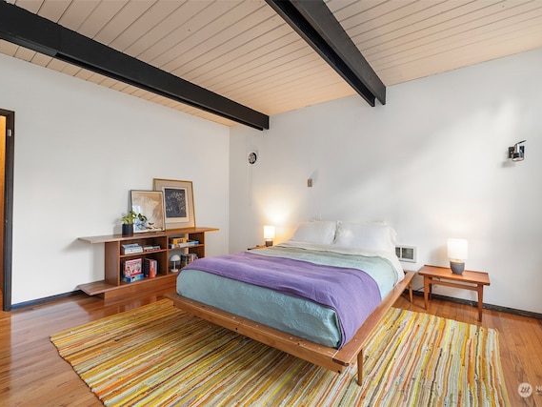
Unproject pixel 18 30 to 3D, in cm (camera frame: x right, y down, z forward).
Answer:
(-197, -135, 214)

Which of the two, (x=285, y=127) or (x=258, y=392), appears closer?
(x=258, y=392)

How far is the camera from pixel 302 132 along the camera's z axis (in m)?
4.25

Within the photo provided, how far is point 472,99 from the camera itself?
2822 mm

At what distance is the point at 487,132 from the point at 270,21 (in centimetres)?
257

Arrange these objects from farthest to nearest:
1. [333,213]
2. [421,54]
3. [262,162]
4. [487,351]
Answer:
[262,162] > [333,213] > [421,54] > [487,351]

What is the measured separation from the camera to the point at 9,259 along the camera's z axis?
2869 millimetres

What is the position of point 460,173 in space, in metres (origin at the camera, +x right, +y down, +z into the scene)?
(2.20, -0.34, 2.89)

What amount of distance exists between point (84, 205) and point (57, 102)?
48.8 inches

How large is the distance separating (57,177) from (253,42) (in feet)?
8.99

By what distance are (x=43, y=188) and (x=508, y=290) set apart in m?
5.26

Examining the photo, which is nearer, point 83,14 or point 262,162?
point 83,14

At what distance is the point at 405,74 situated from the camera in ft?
10.1

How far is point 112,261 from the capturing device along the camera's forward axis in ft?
11.1

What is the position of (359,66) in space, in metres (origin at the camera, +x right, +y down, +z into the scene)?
(0.92, -1.41, 2.63)

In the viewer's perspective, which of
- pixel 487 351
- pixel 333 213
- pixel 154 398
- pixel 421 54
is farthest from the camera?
pixel 333 213

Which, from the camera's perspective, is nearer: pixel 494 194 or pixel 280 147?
pixel 494 194

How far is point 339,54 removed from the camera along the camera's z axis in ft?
7.41

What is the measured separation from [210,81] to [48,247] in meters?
2.75

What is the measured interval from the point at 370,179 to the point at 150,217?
10.6 ft

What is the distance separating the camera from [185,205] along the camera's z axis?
4.45m

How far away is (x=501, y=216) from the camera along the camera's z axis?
8.76 feet

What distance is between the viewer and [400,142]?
330 cm
